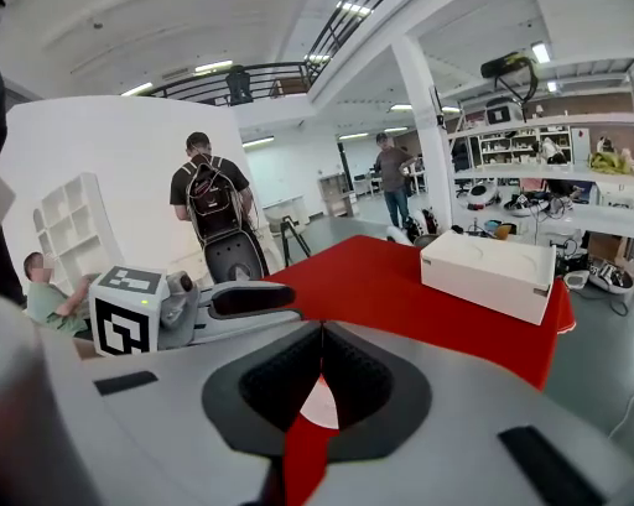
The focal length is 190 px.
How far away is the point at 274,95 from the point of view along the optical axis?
3016mm

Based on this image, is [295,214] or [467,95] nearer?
[467,95]

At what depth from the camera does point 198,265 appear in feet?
5.213

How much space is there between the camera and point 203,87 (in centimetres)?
261.7

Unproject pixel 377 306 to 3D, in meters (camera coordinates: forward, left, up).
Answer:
(0.382, -0.126, -0.115)

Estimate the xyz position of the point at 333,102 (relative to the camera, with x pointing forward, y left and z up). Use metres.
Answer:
(2.915, -0.290, 2.881)

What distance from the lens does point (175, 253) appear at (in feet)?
4.875

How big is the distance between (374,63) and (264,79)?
273.7 centimetres

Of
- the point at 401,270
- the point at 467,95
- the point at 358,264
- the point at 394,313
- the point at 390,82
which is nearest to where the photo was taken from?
the point at 394,313

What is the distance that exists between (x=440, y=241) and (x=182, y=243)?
1.883m

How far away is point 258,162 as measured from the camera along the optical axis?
14.200ft

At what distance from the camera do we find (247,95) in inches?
118.57

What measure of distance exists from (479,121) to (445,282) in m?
2.198

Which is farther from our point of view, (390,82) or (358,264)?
(390,82)

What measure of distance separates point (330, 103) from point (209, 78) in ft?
8.507

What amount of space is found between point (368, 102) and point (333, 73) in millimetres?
1880

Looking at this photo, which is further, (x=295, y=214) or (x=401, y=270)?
(x=295, y=214)

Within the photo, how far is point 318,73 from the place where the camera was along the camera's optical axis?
9.793 ft

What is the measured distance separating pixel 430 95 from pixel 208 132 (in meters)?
2.374

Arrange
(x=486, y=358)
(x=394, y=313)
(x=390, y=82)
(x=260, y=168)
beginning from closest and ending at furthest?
(x=486, y=358) < (x=394, y=313) < (x=390, y=82) < (x=260, y=168)

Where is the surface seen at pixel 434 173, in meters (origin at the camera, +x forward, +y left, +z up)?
(1.756, -1.310, 0.871)

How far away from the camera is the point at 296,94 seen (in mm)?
3266

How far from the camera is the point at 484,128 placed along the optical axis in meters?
1.102
